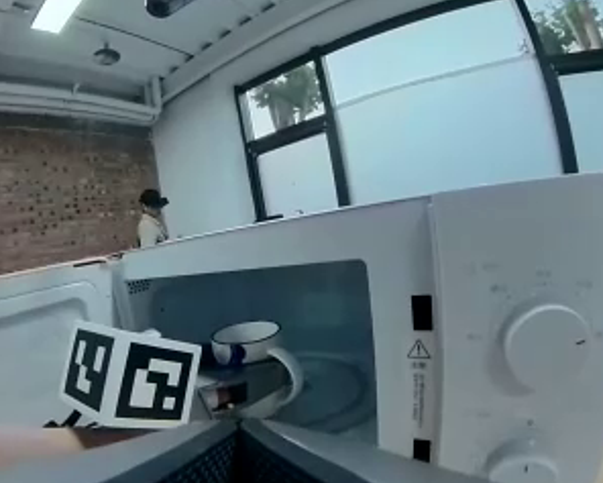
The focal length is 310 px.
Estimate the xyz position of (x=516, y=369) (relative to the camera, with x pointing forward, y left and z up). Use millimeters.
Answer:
(136, -111, -61)

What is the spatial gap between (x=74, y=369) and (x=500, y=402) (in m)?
0.26

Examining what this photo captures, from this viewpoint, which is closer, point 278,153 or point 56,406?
point 56,406

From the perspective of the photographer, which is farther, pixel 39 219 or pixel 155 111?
pixel 155 111

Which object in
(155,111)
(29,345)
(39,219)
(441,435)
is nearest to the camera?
(441,435)

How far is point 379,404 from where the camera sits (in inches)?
7.93

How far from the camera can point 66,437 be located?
0.14 metres

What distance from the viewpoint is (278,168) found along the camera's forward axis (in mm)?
2982

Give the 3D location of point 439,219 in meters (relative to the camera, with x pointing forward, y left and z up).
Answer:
(0.151, -0.068, 0.012)

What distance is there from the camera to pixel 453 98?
220.7cm

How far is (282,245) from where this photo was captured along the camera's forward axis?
8.66 inches

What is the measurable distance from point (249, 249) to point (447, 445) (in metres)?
0.19

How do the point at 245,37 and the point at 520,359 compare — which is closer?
the point at 520,359

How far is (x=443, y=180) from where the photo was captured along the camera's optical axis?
2313 millimetres

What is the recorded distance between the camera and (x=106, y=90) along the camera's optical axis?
2.78 meters

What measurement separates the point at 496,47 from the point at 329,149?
1.55 m

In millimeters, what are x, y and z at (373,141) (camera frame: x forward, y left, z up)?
(2529, -602, 819)

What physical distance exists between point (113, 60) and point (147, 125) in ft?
4.74

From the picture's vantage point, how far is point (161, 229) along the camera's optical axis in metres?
2.59

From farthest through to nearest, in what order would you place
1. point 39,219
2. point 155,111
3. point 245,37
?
point 155,111 > point 245,37 > point 39,219

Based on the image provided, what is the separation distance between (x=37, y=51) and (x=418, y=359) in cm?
329.0

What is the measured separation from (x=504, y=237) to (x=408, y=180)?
246.3cm

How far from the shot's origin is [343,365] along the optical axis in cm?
42.0
